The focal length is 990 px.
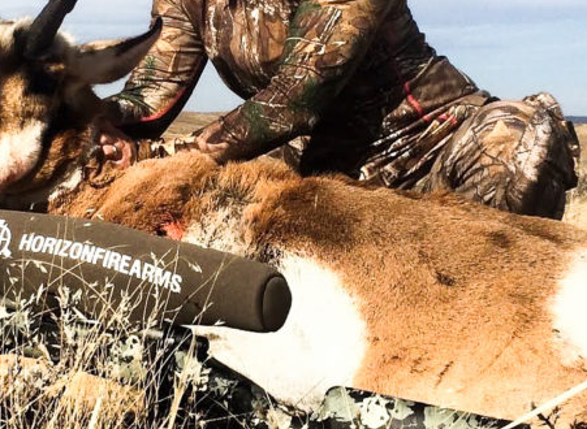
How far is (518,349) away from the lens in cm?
415

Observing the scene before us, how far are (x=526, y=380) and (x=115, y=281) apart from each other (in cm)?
189

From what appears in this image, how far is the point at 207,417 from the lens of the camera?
3.22m

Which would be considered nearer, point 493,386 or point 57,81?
point 493,386

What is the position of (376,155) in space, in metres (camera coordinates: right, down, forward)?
(0.49, -0.36, 6.00)

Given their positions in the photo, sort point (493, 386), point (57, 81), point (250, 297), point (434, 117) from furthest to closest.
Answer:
point (434, 117) → point (57, 81) → point (493, 386) → point (250, 297)

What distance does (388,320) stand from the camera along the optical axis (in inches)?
165

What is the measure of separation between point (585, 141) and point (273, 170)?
140ft

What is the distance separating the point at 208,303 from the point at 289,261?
1.41m

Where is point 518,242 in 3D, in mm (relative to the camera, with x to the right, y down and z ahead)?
(976, 119, 4464)

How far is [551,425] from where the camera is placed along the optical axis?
397 centimetres

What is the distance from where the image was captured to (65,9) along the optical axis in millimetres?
4890

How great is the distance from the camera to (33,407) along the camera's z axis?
3.36m

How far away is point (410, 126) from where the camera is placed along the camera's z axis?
5931 mm

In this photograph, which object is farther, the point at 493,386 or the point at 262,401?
the point at 493,386

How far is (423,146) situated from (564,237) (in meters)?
1.50

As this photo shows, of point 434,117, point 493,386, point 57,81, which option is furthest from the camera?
point 434,117

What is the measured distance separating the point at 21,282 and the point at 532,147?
327 centimetres

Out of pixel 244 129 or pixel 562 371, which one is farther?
pixel 244 129

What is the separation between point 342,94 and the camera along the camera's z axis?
591 cm

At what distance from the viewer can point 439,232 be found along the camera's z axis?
14.7ft

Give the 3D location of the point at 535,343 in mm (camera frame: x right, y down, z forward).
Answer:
(972, 522, 4161)

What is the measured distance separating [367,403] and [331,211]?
1.54 metres
